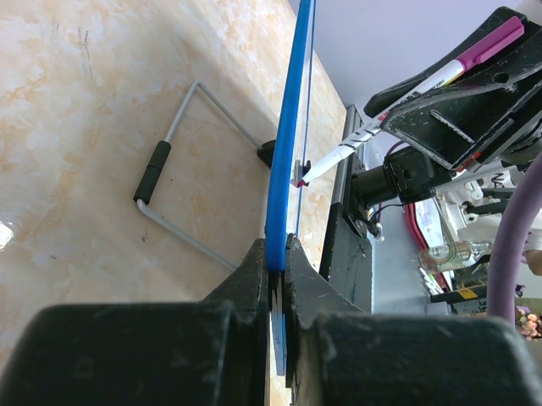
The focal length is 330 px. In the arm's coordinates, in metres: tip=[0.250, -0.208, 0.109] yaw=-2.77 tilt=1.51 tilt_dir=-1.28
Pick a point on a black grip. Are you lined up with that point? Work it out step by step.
Black grip: at (158, 158)
Spot straight below the gripper: (147, 292)
Offset right in the picture ≈ -0.018 m, ignoring height (the point only appears right of the landing spot because of the viewpoint)
Offset up in the picture ≈ 0.093 m
Picture right, in the arm's axes = (cos(yaw), sin(yaw)) = (cos(-2.77), sin(-2.77)) = (-0.932, -0.363)
Picture up, in the arm's axes = (-sin(yaw), cos(yaw)) = (0.363, -0.932)
Move = offset right × picture right + offset up × picture up = -0.018 × (-0.932, -0.363) + 0.093 × (0.363, -0.932) = (0.051, -0.080) m
Goal = tip + move = (0.250, -0.208) + (0.051, -0.080) = (0.301, -0.288) m
Distance to move = √(0.051² + (-0.080)²) = 0.095 m
Lined up (within 0.02 m)? 0.095 ≥ 0.02, so no
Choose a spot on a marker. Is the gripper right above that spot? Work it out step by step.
Marker: at (503, 35)
Spot straight below the gripper: (147, 292)
Offset right in the picture ≈ 0.067 m
Offset up in the picture ≈ 0.132 m
Picture right, in the arm's axes = (cos(yaw), sin(yaw)) = (cos(-2.77), sin(-2.77)) = (-0.932, -0.363)
Picture up, in the arm's axes = (-sin(yaw), cos(yaw)) = (0.363, -0.932)
Move = offset right × picture right + offset up × picture up = 0.067 × (-0.932, -0.363) + 0.132 × (0.363, -0.932) = (-0.015, -0.147) m
Goal = tip + move = (0.250, -0.208) + (-0.015, -0.147) = (0.235, -0.355) m
Distance to move = √((-0.015)² + (-0.147)²) = 0.148 m
Lined up (within 0.02 m)? 0.148 ≥ 0.02, so no
